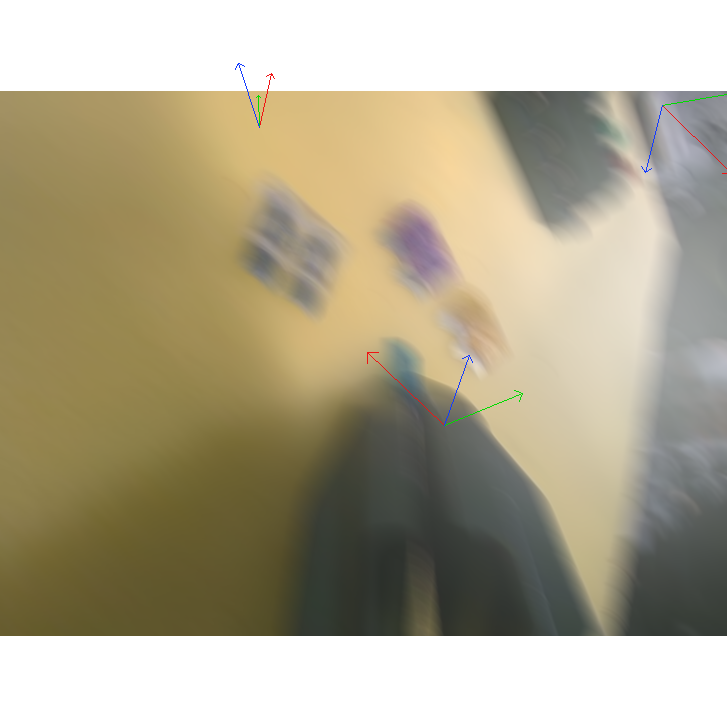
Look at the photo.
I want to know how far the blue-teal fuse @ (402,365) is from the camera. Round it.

Roughly 10 cm.

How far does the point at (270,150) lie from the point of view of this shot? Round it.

Roughly 9 cm.

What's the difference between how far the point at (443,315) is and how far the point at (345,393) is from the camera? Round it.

Roughly 3 cm.

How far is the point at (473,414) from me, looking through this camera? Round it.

Roughly 8 cm.

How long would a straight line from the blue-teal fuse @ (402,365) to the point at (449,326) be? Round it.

Roughly 3 cm.

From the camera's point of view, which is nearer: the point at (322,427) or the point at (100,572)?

The point at (100,572).

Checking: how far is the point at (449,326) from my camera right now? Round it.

Roughly 13 cm.

